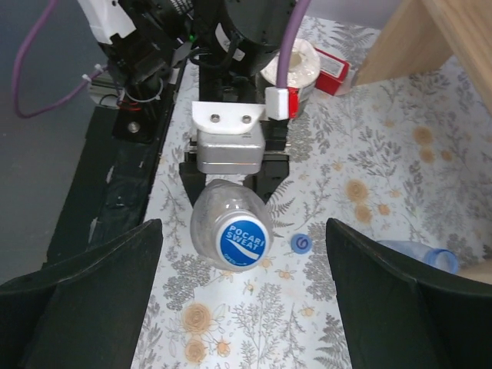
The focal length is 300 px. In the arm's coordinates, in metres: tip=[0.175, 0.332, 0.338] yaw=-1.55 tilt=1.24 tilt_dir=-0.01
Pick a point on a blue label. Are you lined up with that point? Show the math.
Blue label: pixel (243, 242)
Spot straight below the gripper: (242, 230)
Gap right in the image ~ 0.001 m
Gap up in the image ~ -0.006 m
Image right, in the arm's axes = (cos(yaw), sin(yaw)) = (cos(-1.55), sin(-1.55)) = (0.021, -1.000)
Image up, in the arm's axes = (-sin(yaw), cos(yaw)) = (1.000, 0.021)
Move = gap right * image right + gap up * image up = 0.001 * (0.021, -1.000) + (-0.006) * (1.000, 0.021) = (-0.006, -0.001) m
Goal = tip + move = (0.175, 0.332) + (-0.006, -0.001) = (0.169, 0.331) m
Distance to move = sqrt((-0.006)**2 + (-0.001)**2) = 0.006 m
Lined up (within 0.02 m)? 0.006 < 0.02, so yes
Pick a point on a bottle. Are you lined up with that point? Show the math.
Bottle: pixel (231, 231)
Spot straight below the gripper: (242, 230)
Gap right in the image ~ -0.006 m
Gap up in the image ~ 0.000 m
Image right, in the arm's axes = (cos(yaw), sin(yaw)) = (cos(-1.55), sin(-1.55)) = (0.021, -1.000)
Image up, in the arm's axes = (-sin(yaw), cos(yaw)) = (1.000, 0.021)
Move = gap right * image right + gap up * image up = -0.006 * (0.021, -1.000) + 0.000 * (1.000, 0.021) = (0.000, 0.006) m
Goal = tip + move = (0.175, 0.332) + (0.000, 0.006) = (0.175, 0.338) m
Distance to move = sqrt(0.000**2 + 0.006**2) = 0.006 m
Lined up (within 0.02 m)? 0.006 < 0.02, so yes
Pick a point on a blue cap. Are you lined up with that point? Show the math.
Blue cap: pixel (301, 242)
Spot straight below the gripper: (242, 230)
Gap right in the image ~ 0.113 m
Gap up in the image ~ 0.054 m (measured parallel to the ground, though from here the point appears below the landing spot)
Image right, in the arm's axes = (cos(yaw), sin(yaw)) = (cos(-1.55), sin(-1.55)) = (0.021, -1.000)
Image up, in the arm's axes = (-sin(yaw), cos(yaw)) = (1.000, 0.021)
Move = gap right * image right + gap up * image up = 0.113 * (0.021, -1.000) + 0.054 * (1.000, 0.021) = (0.056, -0.112) m
Goal = tip + move = (0.175, 0.332) + (0.056, -0.112) = (0.231, 0.220) m
Distance to move = sqrt(0.056**2 + (-0.112)**2) = 0.125 m
Lined up (within 0.02 m)? 0.125 >= 0.02, so no
